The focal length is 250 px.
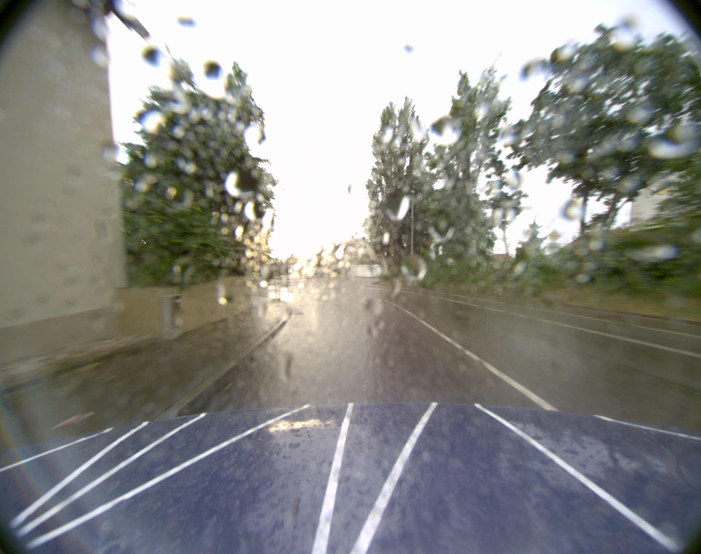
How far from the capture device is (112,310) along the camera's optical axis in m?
5.74

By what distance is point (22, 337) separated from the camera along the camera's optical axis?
13.6 ft

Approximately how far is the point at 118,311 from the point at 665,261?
15304 mm

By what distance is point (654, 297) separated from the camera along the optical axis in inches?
307

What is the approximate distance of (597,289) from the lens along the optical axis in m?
9.66

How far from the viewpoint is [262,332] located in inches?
290

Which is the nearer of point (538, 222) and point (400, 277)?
point (400, 277)

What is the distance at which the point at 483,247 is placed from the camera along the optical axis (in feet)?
107

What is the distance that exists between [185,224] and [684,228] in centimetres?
1541

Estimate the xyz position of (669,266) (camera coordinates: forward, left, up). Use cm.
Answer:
(745, -961, 41)

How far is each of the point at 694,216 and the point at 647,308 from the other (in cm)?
309

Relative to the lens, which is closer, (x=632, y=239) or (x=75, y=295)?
(x=75, y=295)

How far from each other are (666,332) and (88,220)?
50.0 ft

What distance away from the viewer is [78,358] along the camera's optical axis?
4.70 metres

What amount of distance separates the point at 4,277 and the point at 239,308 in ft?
22.6

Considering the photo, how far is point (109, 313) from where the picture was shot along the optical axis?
5.67 meters

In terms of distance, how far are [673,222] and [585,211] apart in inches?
378

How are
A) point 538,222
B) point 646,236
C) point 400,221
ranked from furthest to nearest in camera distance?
point 538,222
point 400,221
point 646,236

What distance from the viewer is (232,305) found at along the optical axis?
1004 cm

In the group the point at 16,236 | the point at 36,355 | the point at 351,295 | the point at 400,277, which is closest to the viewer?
the point at 16,236

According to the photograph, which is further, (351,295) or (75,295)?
(351,295)

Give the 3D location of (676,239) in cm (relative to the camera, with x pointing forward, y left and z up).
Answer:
(757, -999, 125)

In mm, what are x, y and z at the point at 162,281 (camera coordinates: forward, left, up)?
(6961, 5362, -57)
